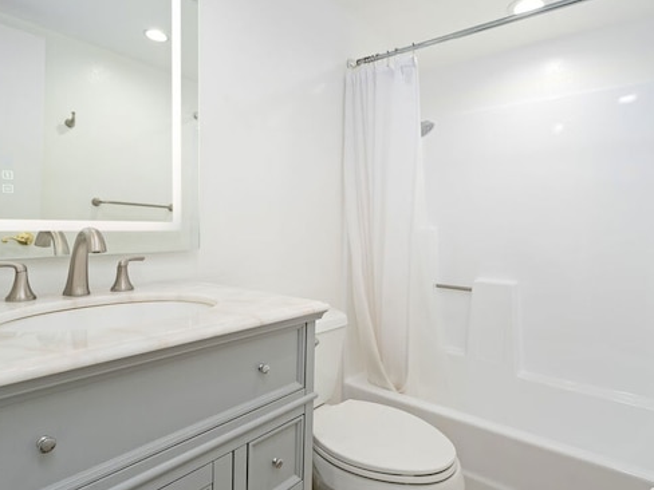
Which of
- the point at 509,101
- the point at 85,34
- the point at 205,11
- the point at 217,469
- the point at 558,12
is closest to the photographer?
the point at 217,469

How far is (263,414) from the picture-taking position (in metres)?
0.88

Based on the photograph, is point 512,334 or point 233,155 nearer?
point 233,155

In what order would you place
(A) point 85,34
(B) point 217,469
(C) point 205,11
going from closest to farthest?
(B) point 217,469 < (A) point 85,34 < (C) point 205,11

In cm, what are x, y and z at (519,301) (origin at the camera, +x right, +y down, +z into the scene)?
(109, 32, 215)

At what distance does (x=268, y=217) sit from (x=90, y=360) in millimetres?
1067

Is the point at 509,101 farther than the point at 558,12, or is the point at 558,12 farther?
the point at 509,101

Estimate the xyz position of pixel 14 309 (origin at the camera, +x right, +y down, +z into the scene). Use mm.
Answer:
(-682, 142, 890)

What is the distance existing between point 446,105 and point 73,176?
211 cm

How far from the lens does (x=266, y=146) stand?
1.58 metres

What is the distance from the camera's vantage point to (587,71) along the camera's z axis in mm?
1983

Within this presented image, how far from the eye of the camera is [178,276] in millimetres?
1334

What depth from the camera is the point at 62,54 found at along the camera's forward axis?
3.57 ft

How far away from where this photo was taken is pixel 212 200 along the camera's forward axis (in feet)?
4.60

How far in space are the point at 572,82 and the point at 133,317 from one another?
233cm

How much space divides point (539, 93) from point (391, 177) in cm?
110

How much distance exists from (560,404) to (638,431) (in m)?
0.32

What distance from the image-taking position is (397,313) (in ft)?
5.87

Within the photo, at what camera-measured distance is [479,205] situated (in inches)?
90.7

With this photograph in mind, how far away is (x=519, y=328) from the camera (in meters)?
2.14

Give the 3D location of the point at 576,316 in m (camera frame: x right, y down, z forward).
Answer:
(1.31, 0.38, 1.98)

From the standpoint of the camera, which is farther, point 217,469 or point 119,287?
point 119,287

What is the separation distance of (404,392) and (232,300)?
1.12 m
